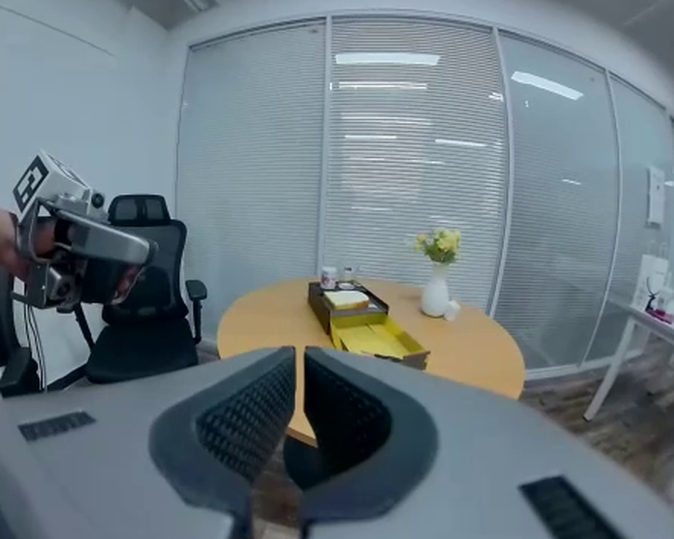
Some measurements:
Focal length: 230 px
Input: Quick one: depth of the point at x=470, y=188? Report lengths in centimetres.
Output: Approx. 121.6 cm
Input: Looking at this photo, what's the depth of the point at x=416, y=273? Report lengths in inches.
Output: Approx. 53.9 in
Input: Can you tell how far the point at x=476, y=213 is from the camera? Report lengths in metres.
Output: Approx. 1.248 m
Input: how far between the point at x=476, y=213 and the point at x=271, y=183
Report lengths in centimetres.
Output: Approx. 125.6 cm
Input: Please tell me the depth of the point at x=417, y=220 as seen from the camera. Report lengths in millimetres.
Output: Approx. 1294 mm
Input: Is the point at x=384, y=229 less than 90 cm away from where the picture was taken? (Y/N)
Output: N
